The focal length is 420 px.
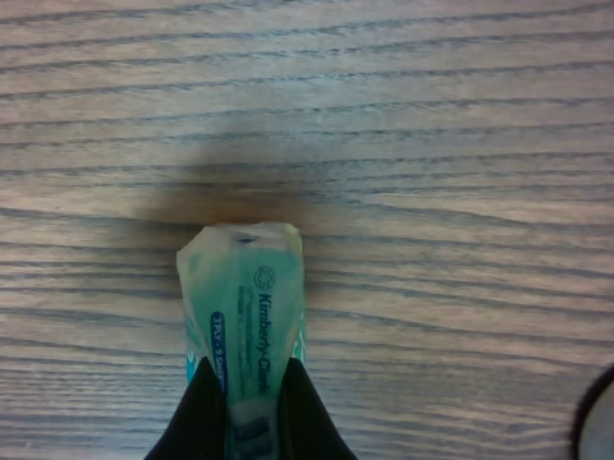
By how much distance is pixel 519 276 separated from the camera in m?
0.137

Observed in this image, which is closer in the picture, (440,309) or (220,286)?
(220,286)

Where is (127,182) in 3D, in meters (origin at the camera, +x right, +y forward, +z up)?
(-0.054, 0.120, 0.014)

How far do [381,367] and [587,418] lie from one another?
0.068m

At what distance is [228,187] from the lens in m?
0.123

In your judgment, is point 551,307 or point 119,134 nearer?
point 119,134

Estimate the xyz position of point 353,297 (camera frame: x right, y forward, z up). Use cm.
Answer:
(1.4, 13.1, -2.1)

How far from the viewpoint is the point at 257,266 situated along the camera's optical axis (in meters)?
0.086

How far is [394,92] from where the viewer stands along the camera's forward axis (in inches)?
4.98

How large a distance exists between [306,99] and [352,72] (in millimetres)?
16

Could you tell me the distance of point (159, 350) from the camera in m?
0.126

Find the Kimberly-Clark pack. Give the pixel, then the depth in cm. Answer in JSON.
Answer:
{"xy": [242, 307], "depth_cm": 8.2}

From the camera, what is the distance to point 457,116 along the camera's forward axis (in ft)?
0.424

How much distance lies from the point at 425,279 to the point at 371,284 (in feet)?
0.055

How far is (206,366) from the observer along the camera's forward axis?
83 millimetres

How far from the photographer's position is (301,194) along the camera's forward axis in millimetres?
126

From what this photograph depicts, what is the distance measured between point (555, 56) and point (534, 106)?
0.016 m
